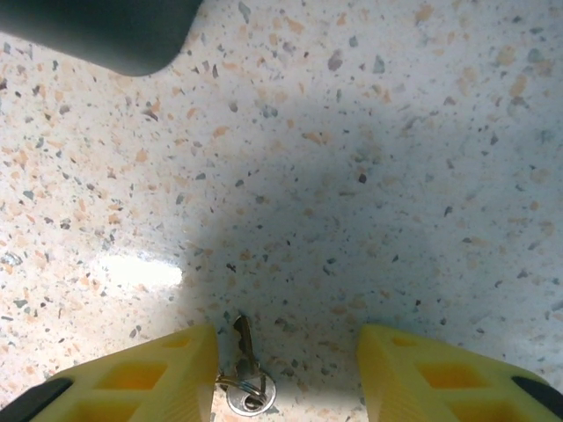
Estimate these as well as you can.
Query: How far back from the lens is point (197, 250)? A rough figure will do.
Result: about 9 cm
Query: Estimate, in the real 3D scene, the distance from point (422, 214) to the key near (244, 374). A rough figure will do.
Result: about 6 cm
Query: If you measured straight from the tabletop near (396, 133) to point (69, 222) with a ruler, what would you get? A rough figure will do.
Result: about 9 cm
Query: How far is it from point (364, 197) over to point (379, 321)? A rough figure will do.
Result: about 3 cm
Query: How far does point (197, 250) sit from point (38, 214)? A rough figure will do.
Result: about 5 cm
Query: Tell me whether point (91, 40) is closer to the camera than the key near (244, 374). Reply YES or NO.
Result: YES
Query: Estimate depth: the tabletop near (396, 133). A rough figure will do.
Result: about 8 cm
